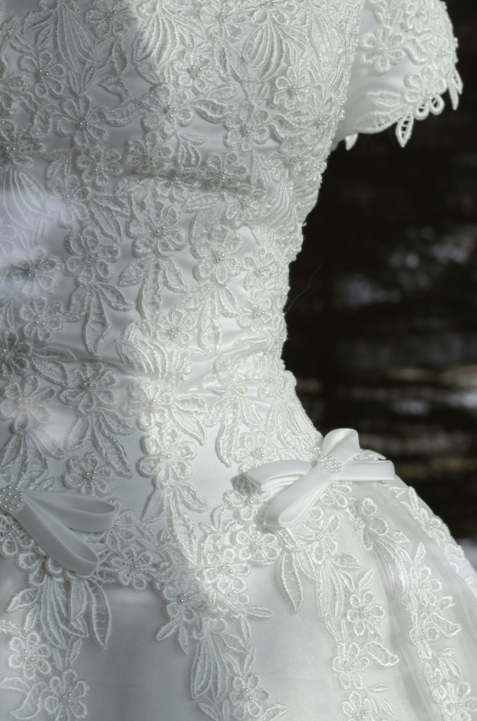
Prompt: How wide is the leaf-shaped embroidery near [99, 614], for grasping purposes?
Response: ~1.3 centimeters

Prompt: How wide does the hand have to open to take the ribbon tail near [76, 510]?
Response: ~2.1 centimeters

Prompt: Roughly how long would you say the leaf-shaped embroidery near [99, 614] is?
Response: ~4.0 centimeters

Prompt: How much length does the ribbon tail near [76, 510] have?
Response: ~5.5 centimeters

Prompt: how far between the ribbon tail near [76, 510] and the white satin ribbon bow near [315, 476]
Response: ~16.6 centimeters

